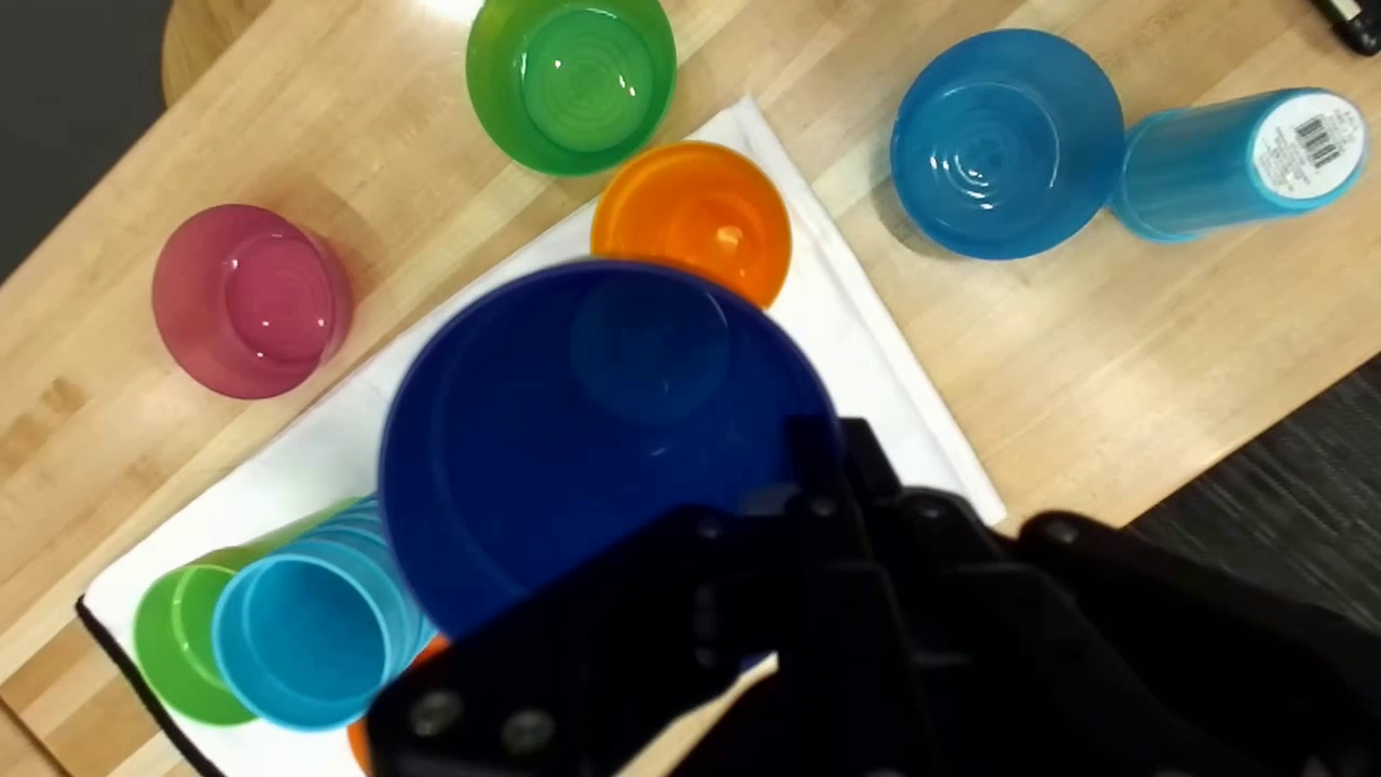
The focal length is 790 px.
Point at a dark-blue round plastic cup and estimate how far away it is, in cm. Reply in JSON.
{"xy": [1009, 117], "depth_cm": 46.1}
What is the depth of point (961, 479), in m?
0.498
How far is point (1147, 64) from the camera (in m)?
0.452
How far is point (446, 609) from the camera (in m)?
0.175
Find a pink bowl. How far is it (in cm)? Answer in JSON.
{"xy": [251, 287], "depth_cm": 53.0}
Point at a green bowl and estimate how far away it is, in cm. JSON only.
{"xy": [568, 57], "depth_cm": 48.5}
